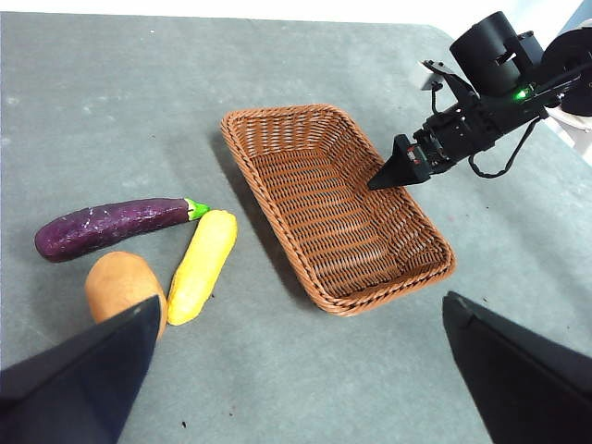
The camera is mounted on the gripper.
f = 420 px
Which border of the frame, right or left, lies furthest from the rounded orange-brown potato located at (122, 279)?

right

The purple eggplant located at (87, 230) would fall on which page of a book spread, left or right, if the image is printed as-is?

left

If the purple eggplant located at (87, 230) were pushed straight toward the yellow corn cob located at (213, 240), which way would it move from the camera's view, right or left?

right

Which side, right or left, should the arm veer to avoid clipping the rounded orange-brown potato located at (122, 279)?

right

